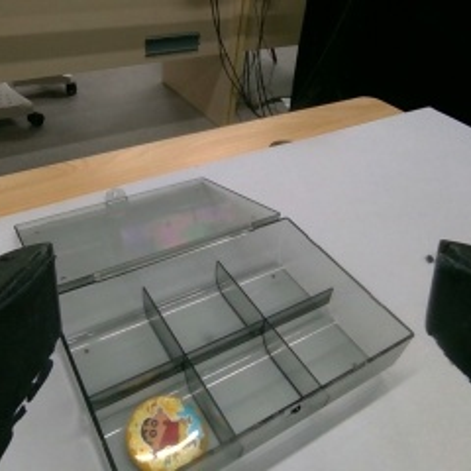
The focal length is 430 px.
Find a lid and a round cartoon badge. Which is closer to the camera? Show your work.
Lid: at (114, 236), depth ≈ 35.7 cm
Round cartoon badge: at (165, 428), depth ≈ 23.4 cm
Comparison: 23.4 < 35.7
Answer: round cartoon badge
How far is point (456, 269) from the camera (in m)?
0.082
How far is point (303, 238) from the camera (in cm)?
31.0
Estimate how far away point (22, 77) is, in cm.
134.5
